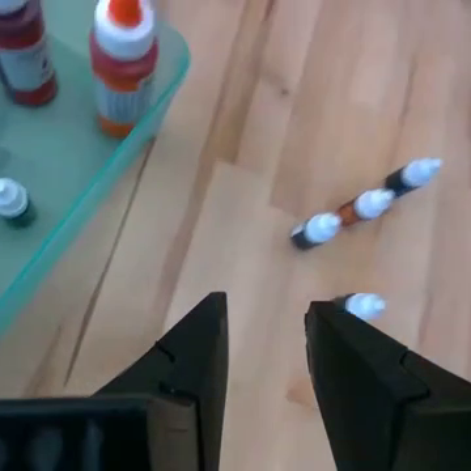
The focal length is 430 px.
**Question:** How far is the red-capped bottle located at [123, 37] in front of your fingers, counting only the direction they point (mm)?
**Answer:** 116 millimetres

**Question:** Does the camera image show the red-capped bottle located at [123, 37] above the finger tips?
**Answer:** yes

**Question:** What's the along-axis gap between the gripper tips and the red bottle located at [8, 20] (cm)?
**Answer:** 12.6 centimetres

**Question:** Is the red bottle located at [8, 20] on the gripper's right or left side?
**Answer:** left

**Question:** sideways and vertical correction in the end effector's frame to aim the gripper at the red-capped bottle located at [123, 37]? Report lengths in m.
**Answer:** 0.061 metres to the left, 0.077 metres up

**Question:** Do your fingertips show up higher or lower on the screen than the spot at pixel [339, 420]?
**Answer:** higher

